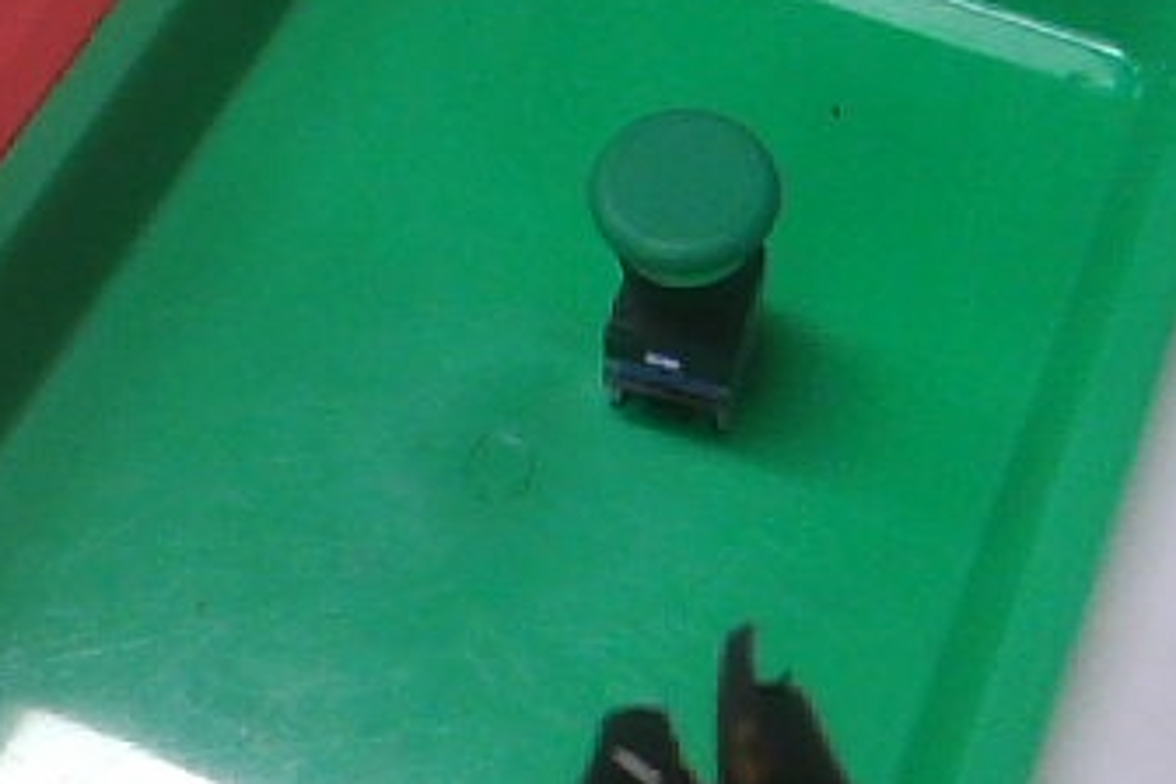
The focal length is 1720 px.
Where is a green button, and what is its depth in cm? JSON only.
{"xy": [684, 194], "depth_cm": 33.5}
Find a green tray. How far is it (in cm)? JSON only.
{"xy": [187, 607], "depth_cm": 37.3}
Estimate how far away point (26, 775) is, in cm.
35.5
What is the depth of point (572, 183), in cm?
42.8
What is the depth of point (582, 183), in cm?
42.8
